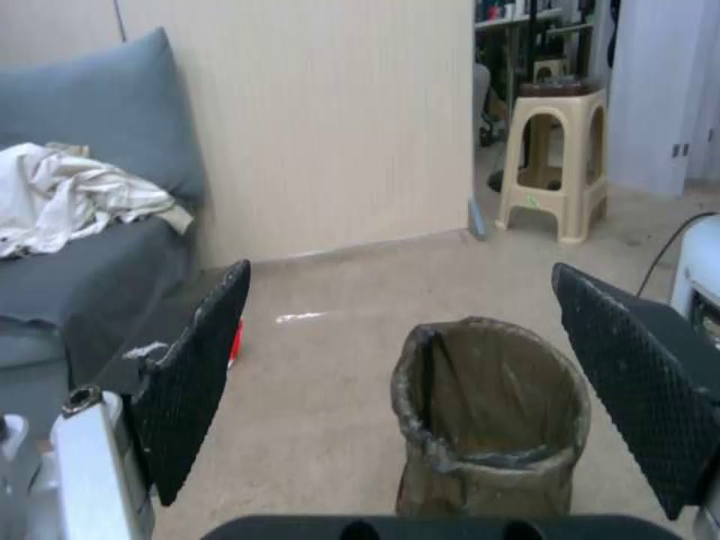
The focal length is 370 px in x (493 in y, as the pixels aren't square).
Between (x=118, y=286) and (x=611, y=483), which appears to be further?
(x=118, y=286)

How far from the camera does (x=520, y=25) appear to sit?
340.8 cm

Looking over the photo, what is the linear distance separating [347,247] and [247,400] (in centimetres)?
78.2

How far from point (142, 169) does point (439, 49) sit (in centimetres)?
111.2

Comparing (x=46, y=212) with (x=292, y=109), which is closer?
(x=46, y=212)

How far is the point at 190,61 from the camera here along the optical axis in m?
1.326

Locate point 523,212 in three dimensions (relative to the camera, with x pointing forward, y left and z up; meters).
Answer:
(1.686, -0.745, 0.209)

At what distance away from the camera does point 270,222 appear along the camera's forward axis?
1.516 meters

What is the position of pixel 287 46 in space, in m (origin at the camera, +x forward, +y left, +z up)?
(1.340, 0.267, 0.622)

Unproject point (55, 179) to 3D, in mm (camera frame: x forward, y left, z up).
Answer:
(1052, 882, 203)

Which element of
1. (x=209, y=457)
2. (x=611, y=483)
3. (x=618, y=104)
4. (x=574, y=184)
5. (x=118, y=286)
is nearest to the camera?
(x=611, y=483)

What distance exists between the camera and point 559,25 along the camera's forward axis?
13.911 feet

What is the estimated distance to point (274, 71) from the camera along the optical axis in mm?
1360

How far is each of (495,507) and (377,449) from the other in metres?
0.398

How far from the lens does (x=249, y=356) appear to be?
41.01 inches

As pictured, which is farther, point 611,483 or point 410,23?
point 410,23

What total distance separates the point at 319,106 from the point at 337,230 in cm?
37.9

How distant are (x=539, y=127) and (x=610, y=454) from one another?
45.55 inches

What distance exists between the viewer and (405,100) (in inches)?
56.36

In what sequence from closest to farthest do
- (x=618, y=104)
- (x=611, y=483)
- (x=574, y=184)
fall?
1. (x=611, y=483)
2. (x=574, y=184)
3. (x=618, y=104)

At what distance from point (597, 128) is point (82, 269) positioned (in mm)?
1752

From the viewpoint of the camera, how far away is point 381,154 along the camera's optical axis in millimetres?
1481

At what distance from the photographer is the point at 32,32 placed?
1262 mm
